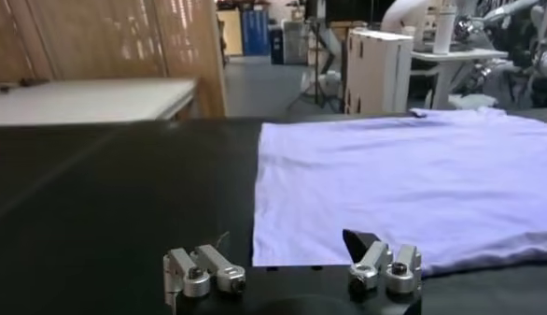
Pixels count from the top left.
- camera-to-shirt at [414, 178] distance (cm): 41.8
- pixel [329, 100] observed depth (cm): 357.5
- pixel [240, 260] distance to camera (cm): 30.1
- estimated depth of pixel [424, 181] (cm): 40.9
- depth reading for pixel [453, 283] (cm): 25.9
